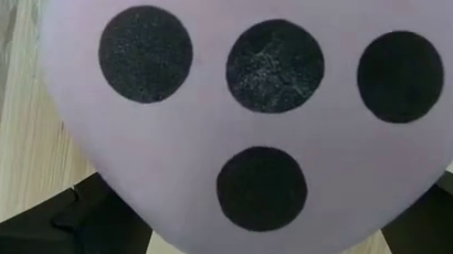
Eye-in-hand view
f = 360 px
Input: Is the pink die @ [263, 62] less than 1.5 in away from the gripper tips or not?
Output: no
